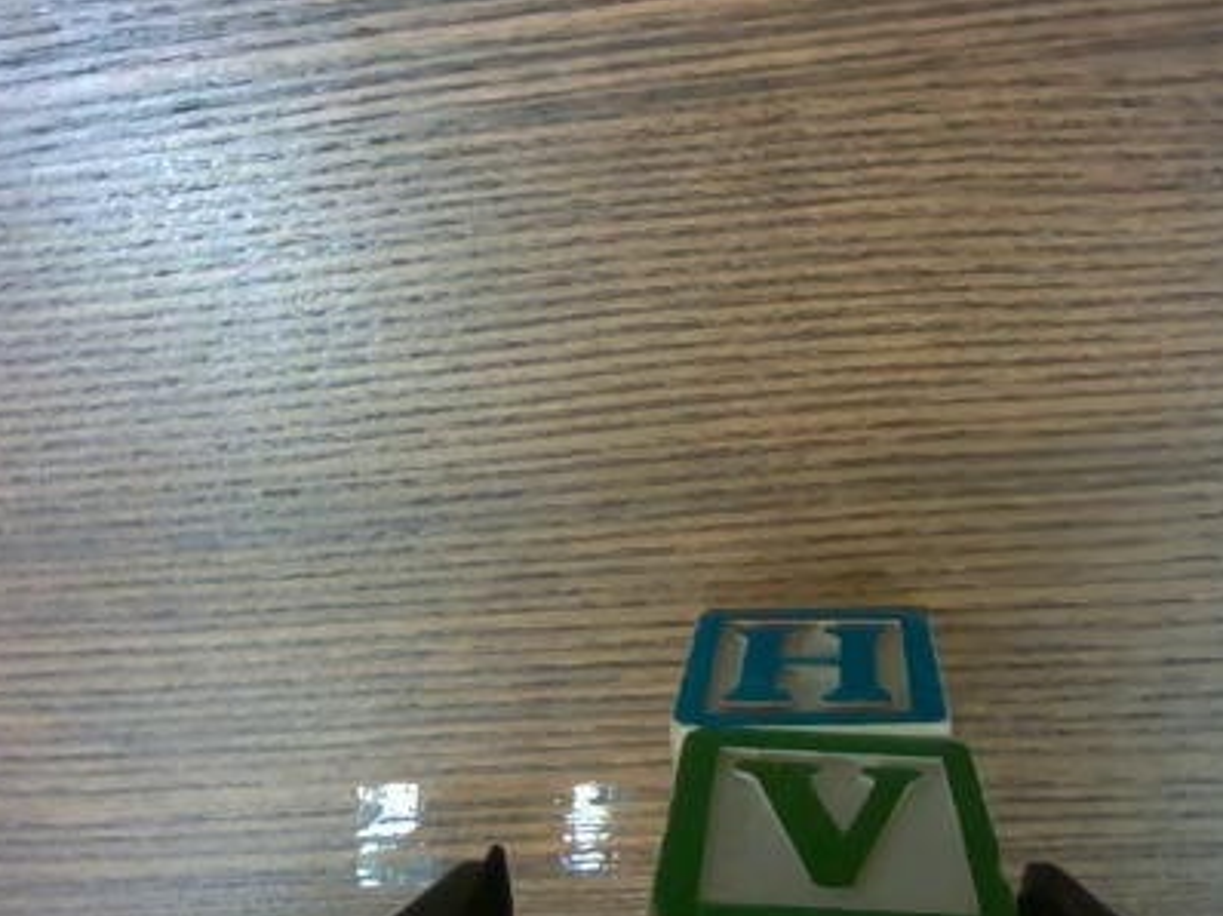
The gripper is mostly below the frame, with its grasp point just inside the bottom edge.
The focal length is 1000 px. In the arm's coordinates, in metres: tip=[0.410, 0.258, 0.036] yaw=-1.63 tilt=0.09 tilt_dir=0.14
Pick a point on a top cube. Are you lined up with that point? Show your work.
Top cube: at (791, 668)
Spot straight below the gripper: (765, 687)
Offset right in the picture ~ 0.003 m
Offset up in the picture ~ 0.015 m
Picture right, in the arm's axes = (cos(yaw), sin(yaw)) = (cos(-1.63), sin(-1.63)) = (-0.059, -0.998)
Picture up, in the arm's axes = (-sin(yaw), cos(yaw)) = (0.998, -0.059)
Move = offset right * picture right + offset up * picture up = 0.003 * (-0.059, -0.998) + 0.015 * (0.998, -0.059) = (0.015, -0.004) m
New position = tip + move = (0.410, 0.258) + (0.015, -0.004) = (0.425, 0.254) m
Distance to move = sqrt(0.015**2 + (-0.004)**2) = 0.016 m
Lined up (within 0.02 m)? 0.016 < 0.02, so yes
